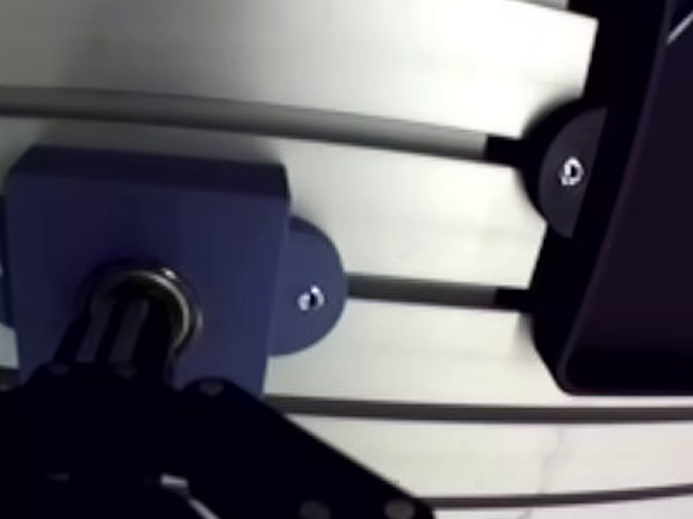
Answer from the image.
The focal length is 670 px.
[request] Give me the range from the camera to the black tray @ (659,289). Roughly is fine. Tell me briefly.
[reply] Estimated at 23 centimetres.
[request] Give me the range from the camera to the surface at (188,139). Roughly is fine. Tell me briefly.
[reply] Estimated at 18 centimetres.
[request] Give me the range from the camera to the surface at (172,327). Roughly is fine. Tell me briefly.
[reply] Estimated at 17 centimetres.
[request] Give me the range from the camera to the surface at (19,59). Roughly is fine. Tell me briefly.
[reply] Estimated at 16 centimetres.
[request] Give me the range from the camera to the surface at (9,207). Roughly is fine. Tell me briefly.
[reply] Estimated at 16 centimetres.
